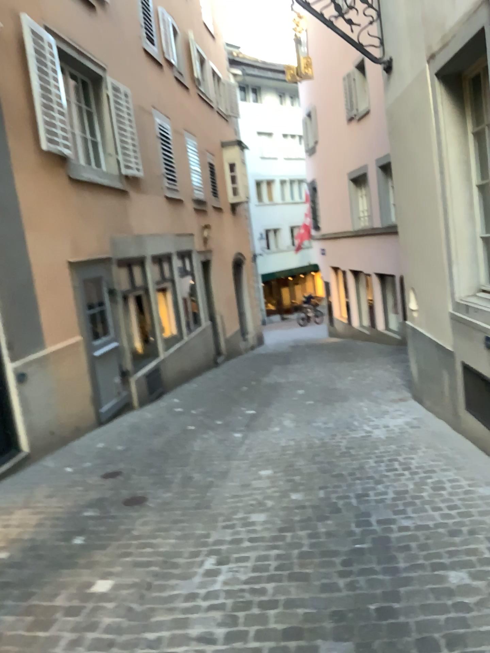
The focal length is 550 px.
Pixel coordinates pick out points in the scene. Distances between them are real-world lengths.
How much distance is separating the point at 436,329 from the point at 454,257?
2.34 ft

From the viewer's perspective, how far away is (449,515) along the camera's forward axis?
119 inches

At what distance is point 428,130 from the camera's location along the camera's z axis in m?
4.27

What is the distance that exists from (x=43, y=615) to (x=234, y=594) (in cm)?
89

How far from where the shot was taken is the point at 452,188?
4.22m

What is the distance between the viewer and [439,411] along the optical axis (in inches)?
194

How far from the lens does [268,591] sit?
96.8 inches

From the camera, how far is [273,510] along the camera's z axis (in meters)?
3.43

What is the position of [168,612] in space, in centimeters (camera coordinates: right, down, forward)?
(-33, 129, 241)

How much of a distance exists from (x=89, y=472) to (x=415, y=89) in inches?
165

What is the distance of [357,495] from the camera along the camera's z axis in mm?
3502

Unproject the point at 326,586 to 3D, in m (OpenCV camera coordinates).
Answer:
(0.37, 1.19, 2.44)

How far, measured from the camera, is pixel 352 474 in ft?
12.8

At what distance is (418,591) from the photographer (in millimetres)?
2305

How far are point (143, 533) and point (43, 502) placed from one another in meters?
1.10

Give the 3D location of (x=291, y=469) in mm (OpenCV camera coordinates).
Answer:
(366, 1165, 4234)

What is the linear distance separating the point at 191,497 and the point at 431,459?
176 cm
